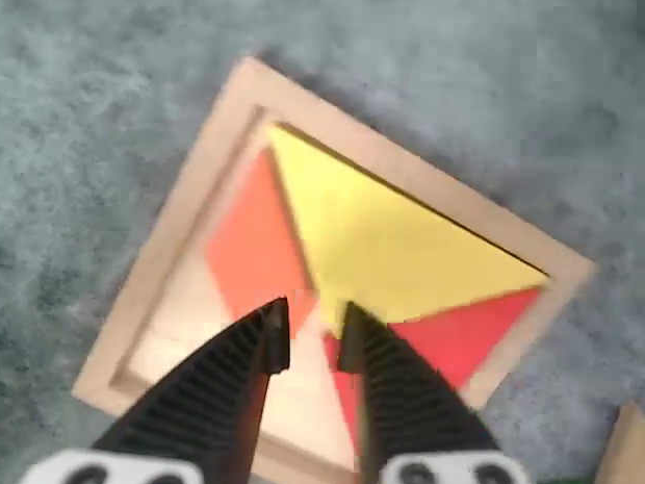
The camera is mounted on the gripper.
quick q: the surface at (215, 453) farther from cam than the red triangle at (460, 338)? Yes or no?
No
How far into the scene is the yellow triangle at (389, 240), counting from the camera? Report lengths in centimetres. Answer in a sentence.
Its depth is about 14.0 centimeters.
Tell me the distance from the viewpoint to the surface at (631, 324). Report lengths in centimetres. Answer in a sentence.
It's 16.0 centimeters away.
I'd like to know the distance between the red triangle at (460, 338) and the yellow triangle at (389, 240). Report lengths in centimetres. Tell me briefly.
roughly 4.0 centimeters
